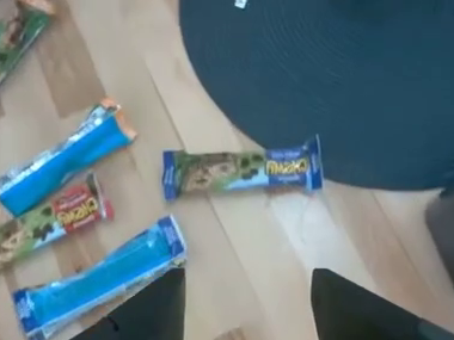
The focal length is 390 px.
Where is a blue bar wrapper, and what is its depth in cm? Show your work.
Location: (53, 303)
Edges: (21, 320), (183, 239)
Apparent size = √((183 - 21)² + (320 - 239)²) = 181 px
Physical size ≈ 13.7 cm
Depth = focal length × physical size / apparent size = 390 × 13.7 / 181 = 29.5 cm
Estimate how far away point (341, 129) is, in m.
0.334
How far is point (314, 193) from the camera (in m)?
0.322
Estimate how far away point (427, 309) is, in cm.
29.7
